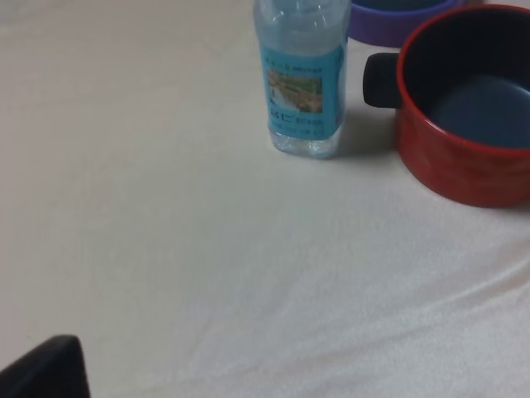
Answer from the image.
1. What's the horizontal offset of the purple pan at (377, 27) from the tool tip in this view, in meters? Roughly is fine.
right by 0.07 meters
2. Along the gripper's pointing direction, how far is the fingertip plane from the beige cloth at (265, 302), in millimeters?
roughly 251 millimeters
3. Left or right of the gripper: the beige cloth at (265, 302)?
left
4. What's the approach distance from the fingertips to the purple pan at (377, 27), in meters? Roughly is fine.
roughly 0.43 meters
